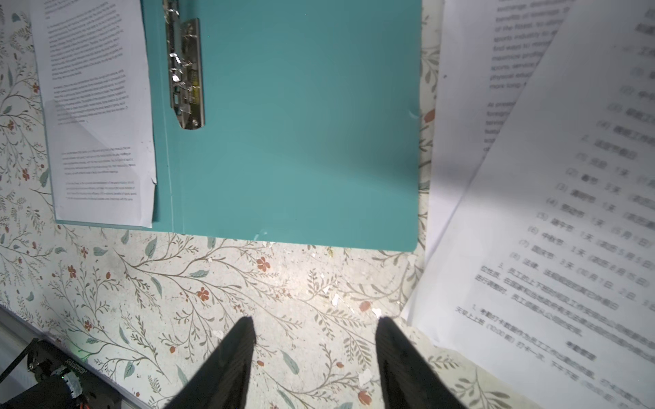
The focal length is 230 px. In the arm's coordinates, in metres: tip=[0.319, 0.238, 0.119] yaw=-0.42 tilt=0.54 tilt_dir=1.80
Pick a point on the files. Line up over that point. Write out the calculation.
Files: pixel (567, 230)
Going straight down, the gripper lands at: (355, 257)
Error right in the image ≈ 0.136 m
Error up in the image ≈ 0.029 m
Image right, in the arm's axes = (cos(yaw), sin(yaw)) = (cos(-0.42), sin(-0.42)) = (0.913, -0.408)
Image up, in the arm's axes = (-sin(yaw), cos(yaw)) = (0.408, 0.913)
Move = error right × image right + error up × image up = 0.136 × (0.913, -0.408) + 0.029 × (0.408, 0.913) = (0.136, -0.029) m
Goal = tip + move = (0.319, 0.238) + (0.136, -0.029) = (0.455, 0.209) m
Distance to move = √(0.136² + (-0.029)²) = 0.139 m
Lined up already (within 0.02 m)? 0.139 ≥ 0.02, so no
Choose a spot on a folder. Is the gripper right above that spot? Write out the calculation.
Folder: pixel (301, 141)
Going straight down, the gripper lands at: (355, 257)
Error right in the image ≈ -0.046 m
Error up in the image ≈ 0.092 m
Image right, in the arm's axes = (cos(yaw), sin(yaw)) = (cos(-0.42), sin(-0.42)) = (0.913, -0.408)
Image up, in the arm's axes = (-sin(yaw), cos(yaw)) = (0.408, 0.913)
Move = error right × image right + error up × image up = -0.046 × (0.913, -0.408) + 0.092 × (0.408, 0.913) = (-0.004, 0.103) m
Goal = tip + move = (0.319, 0.238) + (-0.004, 0.103) = (0.315, 0.341) m
Distance to move = √((-0.004)² + 0.103²) = 0.103 m
Lined up (within 0.02 m)? 0.103 ≥ 0.02, so no
